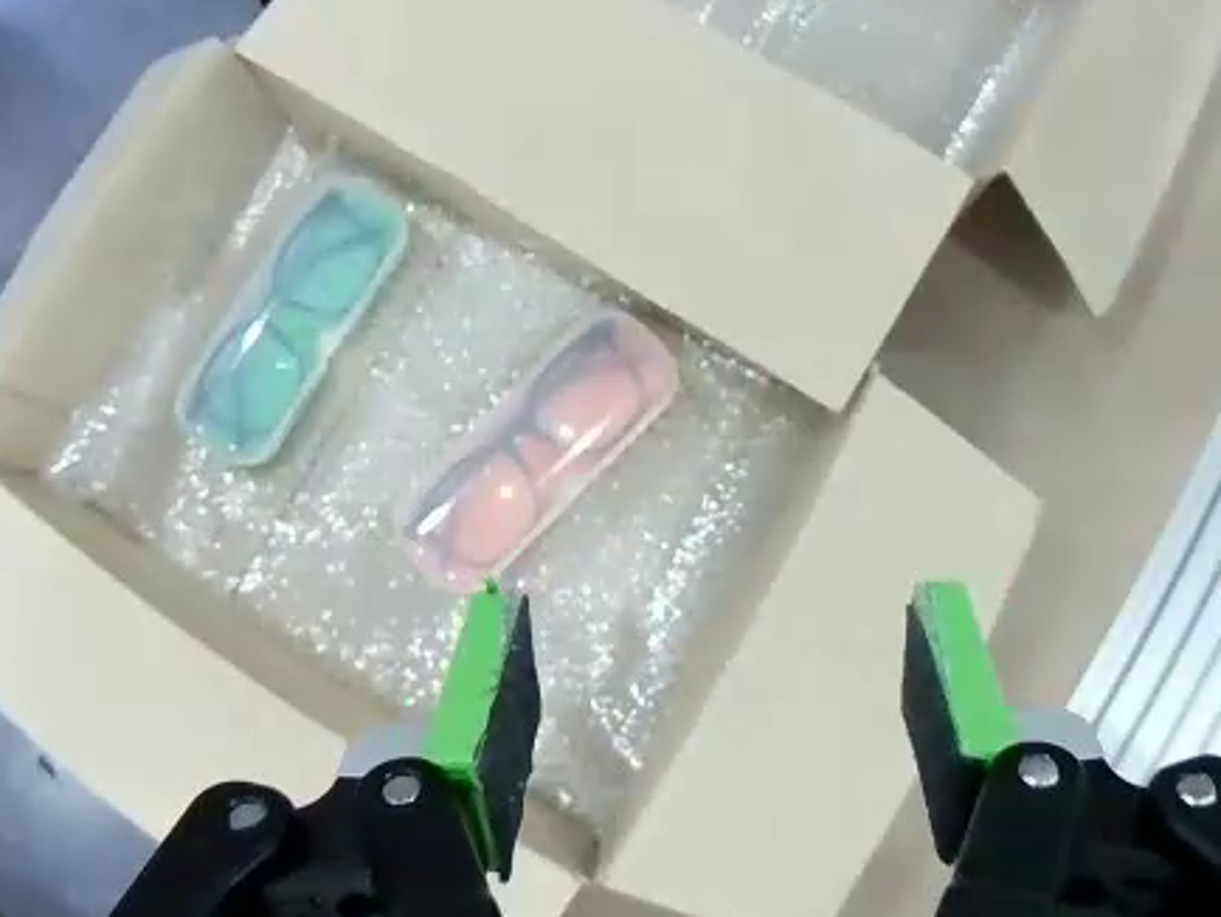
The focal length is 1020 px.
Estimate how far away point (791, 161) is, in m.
0.47
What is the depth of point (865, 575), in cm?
46.3
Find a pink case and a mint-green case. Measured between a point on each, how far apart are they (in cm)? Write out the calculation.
Pink case: pixel (547, 440), depth ≈ 52.3 cm
Mint-green case: pixel (296, 324), depth ≈ 52.9 cm
Offset across the image ≈ 15.2 cm
Depth offset = 52.9 − 52.3 = 0.6 cm
Distance = √(offset across the image² + depth offset²) = √(15.2² + 0.6²) = 15.2 cm
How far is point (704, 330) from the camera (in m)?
0.49
